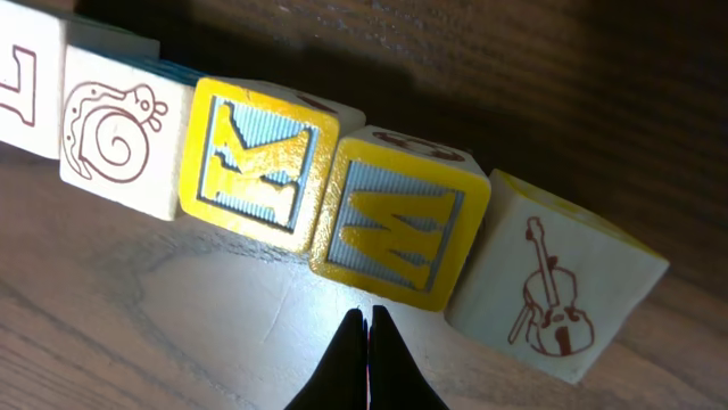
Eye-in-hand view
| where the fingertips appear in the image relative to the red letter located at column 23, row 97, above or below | below |
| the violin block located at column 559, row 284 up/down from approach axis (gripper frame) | 29 millimeters up |
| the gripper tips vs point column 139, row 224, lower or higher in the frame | lower |
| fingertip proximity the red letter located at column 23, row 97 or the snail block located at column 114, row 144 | the snail block |
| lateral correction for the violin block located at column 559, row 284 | right |
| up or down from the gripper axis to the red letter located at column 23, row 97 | up |
